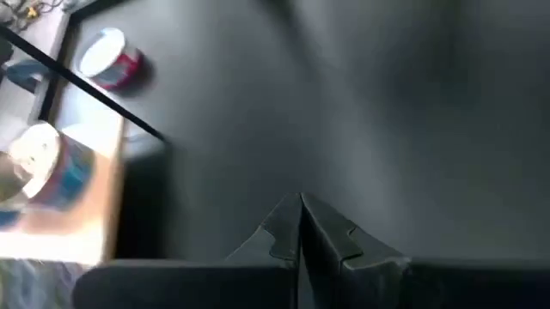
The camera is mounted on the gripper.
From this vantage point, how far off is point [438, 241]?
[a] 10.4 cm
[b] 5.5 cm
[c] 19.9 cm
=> c
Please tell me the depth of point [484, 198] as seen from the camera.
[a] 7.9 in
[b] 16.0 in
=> a
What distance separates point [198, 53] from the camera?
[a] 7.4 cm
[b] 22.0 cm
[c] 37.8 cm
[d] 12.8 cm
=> c
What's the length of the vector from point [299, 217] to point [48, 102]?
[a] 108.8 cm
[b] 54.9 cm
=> b
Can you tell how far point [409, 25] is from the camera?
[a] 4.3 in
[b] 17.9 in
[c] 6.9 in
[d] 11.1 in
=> d
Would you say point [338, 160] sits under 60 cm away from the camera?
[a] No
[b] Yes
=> b
